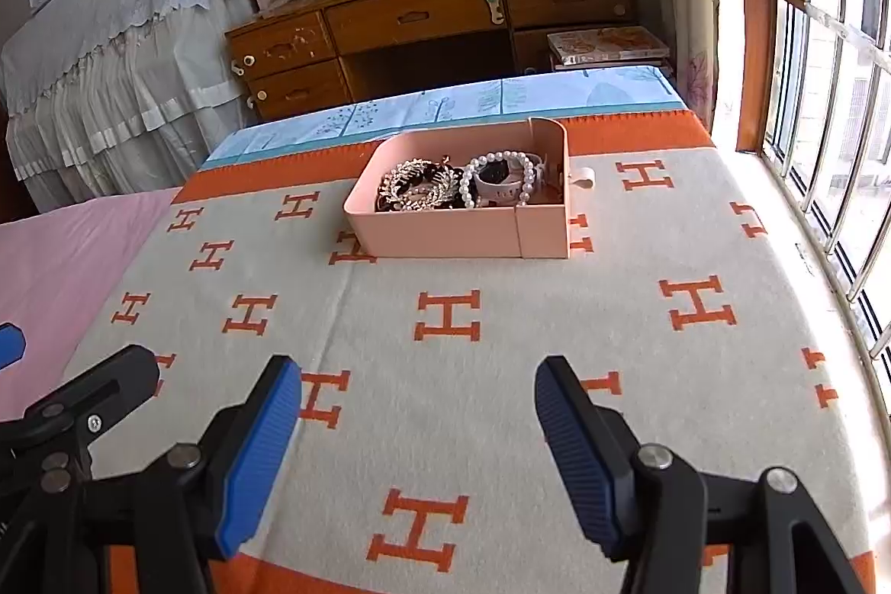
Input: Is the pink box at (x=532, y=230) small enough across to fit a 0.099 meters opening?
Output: no
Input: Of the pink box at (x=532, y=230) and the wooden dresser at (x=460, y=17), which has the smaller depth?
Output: the pink box
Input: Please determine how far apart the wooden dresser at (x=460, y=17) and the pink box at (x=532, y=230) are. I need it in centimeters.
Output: 98.4 centimeters
